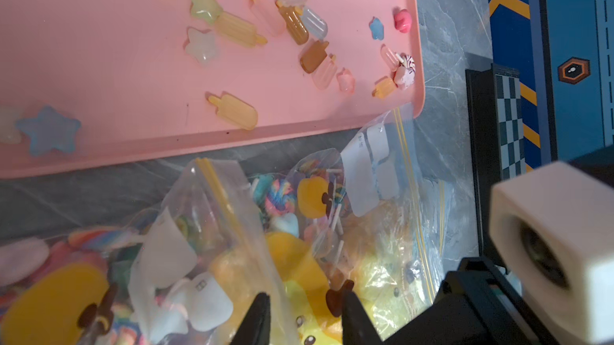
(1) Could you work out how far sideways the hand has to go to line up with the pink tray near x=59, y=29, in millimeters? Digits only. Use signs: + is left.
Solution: 118
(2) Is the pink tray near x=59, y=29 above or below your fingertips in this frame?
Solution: Above.
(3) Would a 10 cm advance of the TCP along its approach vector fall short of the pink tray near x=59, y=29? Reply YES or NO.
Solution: NO.
